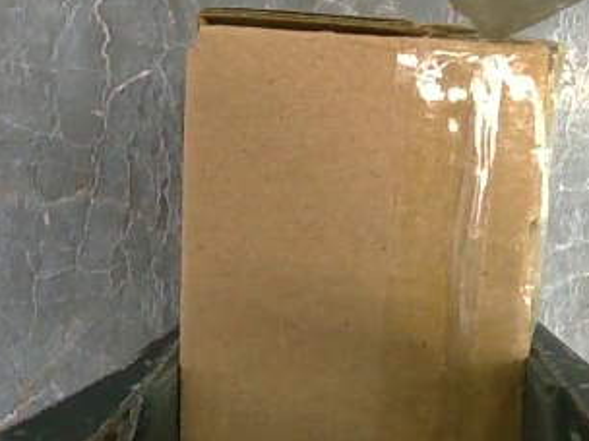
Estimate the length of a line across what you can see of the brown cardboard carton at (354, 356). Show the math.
Actual span ≈ 4.8 cm
Edges: (183, 347), (521, 366)
Span in the image = √((521 − 183)² + (366 − 347)²) = 339 px
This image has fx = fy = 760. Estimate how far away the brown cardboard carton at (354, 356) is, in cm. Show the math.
Distance = focal length × actual span ÷ span in the image = 760 × 4.8 ÷ 339 = 10.8 cm
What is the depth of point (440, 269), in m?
0.107
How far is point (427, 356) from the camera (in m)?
0.108
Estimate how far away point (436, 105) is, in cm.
10.4
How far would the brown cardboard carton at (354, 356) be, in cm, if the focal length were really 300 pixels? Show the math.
Distance = focal length × actual span ÷ span in the image = 300 × 4.8 ÷ 339 = 4.2 cm
